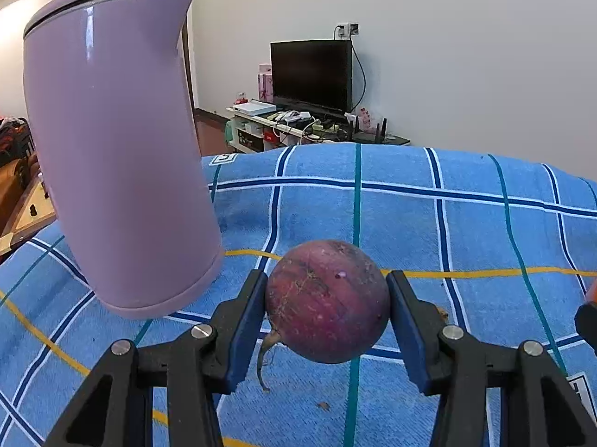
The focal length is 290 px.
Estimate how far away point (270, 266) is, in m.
0.224
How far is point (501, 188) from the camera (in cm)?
25.4
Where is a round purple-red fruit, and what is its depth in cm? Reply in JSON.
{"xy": [327, 301], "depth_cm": 9.0}
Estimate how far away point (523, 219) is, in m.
0.239
